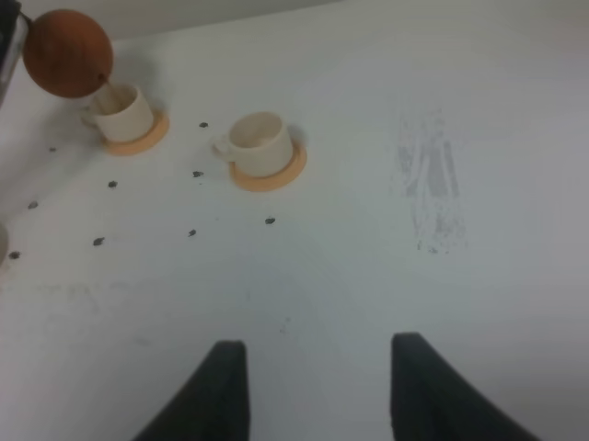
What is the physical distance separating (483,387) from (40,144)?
52.0cm

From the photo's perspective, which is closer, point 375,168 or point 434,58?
point 375,168

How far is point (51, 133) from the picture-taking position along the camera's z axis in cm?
63.2

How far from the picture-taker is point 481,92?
526mm

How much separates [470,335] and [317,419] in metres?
0.116

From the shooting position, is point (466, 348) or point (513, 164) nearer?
point (466, 348)

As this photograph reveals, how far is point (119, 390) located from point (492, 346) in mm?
261

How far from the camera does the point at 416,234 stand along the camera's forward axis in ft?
1.429

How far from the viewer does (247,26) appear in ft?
2.284

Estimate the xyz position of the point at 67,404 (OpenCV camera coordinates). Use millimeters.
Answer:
(-162, 131, 404)

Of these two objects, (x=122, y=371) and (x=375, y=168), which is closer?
(x=122, y=371)

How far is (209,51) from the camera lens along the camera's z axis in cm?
67.6

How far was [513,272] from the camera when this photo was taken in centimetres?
39.6

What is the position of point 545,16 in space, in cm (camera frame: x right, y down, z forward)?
(26.1, -21.4, 57.9)

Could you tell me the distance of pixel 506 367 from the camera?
35.3 cm

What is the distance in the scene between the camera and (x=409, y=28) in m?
0.618

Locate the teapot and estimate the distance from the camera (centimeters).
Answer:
(67, 52), 48.6 centimeters

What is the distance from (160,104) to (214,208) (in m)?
0.189
